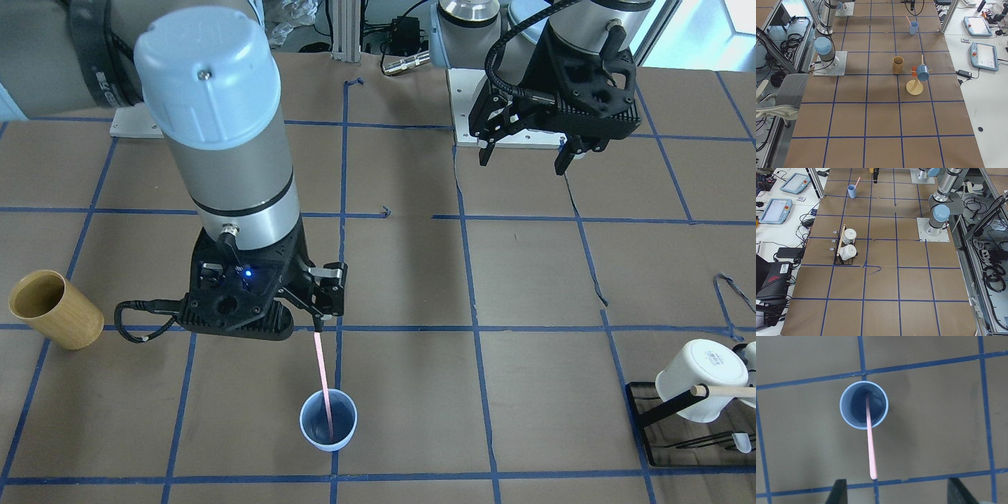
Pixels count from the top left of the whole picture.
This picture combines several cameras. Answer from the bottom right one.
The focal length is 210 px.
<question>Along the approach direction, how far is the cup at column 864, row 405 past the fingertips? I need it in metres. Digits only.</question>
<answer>0.287</answer>
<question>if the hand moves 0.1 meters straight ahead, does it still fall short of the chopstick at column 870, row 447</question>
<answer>yes</answer>
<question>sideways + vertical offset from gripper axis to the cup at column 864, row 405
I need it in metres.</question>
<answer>0.047 left, 0.043 up</answer>
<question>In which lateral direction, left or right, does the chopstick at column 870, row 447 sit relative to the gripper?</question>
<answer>left</answer>
